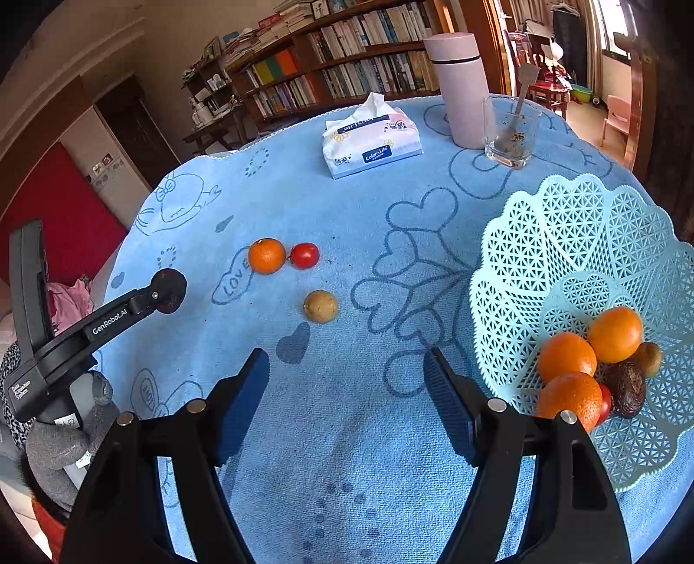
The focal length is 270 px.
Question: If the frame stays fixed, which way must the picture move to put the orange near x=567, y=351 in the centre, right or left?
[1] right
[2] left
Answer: 2

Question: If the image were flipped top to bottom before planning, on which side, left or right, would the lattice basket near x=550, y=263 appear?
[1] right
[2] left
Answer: 1

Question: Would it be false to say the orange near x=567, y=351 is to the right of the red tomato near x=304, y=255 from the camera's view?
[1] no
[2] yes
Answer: 1

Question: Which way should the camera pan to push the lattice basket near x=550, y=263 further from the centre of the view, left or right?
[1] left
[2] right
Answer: 1

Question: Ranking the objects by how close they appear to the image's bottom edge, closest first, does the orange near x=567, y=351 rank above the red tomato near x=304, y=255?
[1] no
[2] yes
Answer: 2

